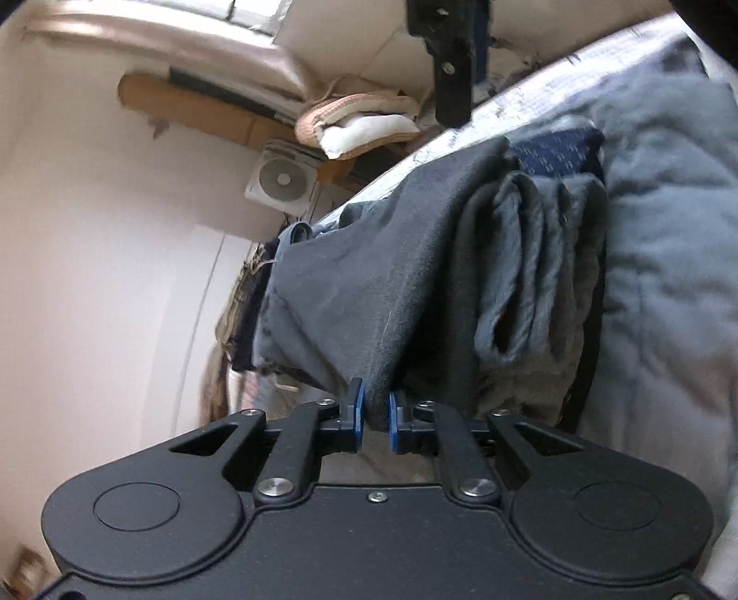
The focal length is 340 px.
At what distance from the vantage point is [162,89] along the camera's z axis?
3.857 ft

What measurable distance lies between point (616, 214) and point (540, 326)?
0.508ft

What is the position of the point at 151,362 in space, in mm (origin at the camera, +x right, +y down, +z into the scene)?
(-1104, 280, 1406)

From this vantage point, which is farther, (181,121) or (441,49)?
(181,121)

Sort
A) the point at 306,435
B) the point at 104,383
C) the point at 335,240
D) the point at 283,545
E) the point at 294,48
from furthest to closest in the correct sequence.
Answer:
the point at 104,383 → the point at 294,48 → the point at 335,240 → the point at 306,435 → the point at 283,545

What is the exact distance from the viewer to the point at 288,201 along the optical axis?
1.532 meters

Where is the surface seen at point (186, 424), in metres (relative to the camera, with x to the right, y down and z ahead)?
(-0.937, 0.583, 1.428)

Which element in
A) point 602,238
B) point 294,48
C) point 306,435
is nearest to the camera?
point 306,435

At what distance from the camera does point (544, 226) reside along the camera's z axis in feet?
0.461

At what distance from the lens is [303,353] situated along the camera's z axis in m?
0.350

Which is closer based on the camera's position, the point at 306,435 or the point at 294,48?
the point at 306,435

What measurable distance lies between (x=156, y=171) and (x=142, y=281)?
22.52 inches

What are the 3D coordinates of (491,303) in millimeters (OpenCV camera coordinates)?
(49, -1, 141)

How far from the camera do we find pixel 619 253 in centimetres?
19.3

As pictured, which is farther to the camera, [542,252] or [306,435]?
[542,252]

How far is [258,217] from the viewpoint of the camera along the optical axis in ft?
5.384

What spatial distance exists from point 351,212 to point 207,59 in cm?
114.1

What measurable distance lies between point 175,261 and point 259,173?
23.27 inches

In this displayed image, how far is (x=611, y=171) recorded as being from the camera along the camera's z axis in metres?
0.207

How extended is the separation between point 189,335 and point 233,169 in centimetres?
86.9

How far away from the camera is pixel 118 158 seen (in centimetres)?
129.2

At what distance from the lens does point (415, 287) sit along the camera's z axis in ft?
0.485
